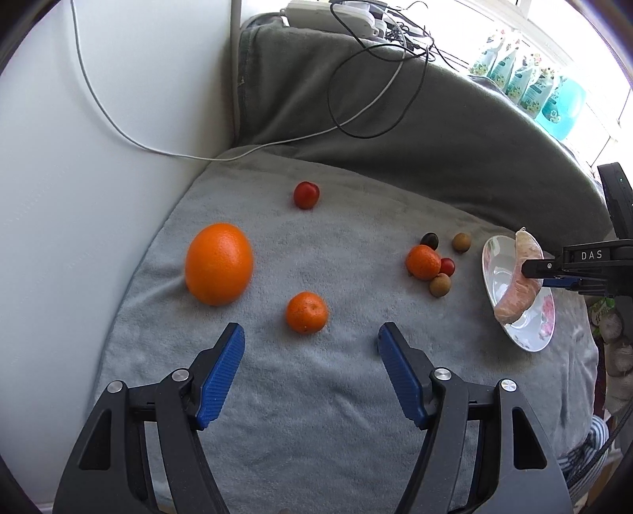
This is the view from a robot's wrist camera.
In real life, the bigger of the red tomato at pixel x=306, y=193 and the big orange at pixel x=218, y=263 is the big orange.
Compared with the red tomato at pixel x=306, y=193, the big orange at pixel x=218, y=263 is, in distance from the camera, closer.
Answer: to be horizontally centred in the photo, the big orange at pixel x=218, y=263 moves right.
